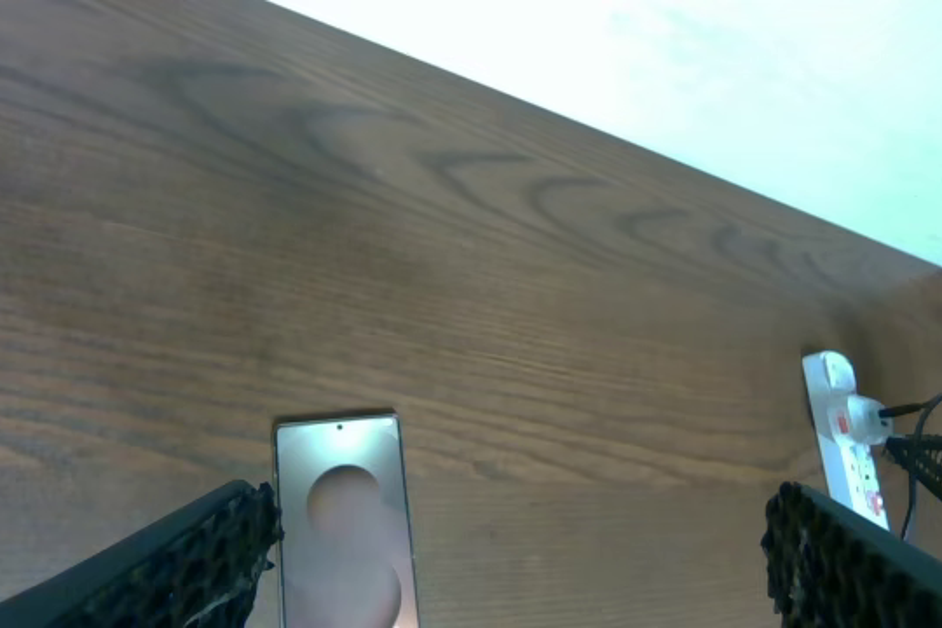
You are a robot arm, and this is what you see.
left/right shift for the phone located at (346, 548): 10.4 centimeters to the left.
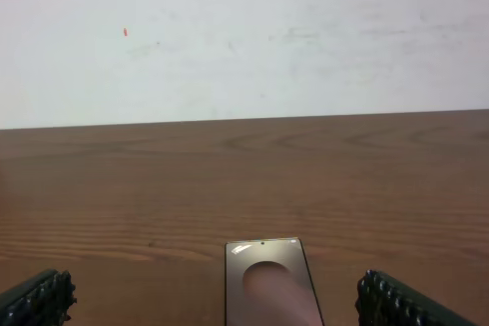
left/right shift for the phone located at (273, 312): 4.9 centimeters to the right.
